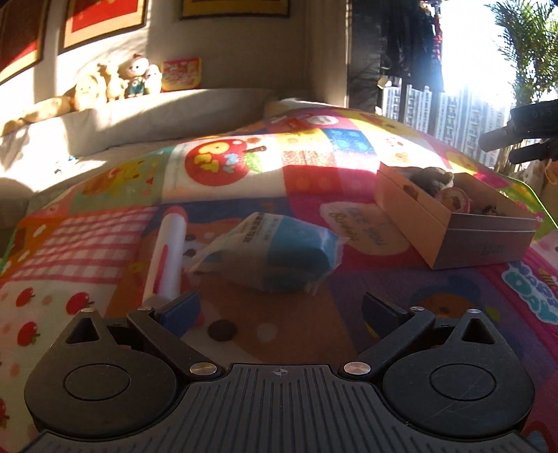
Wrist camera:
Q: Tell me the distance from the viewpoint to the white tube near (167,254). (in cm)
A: 21.0 centimetres
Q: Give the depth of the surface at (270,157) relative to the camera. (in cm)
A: 43.4 centimetres
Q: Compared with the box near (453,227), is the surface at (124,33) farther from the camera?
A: yep
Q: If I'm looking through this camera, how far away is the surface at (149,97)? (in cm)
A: 121.0 centimetres
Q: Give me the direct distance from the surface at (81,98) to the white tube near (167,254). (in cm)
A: 167.8 centimetres
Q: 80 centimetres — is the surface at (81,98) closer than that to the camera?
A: nope
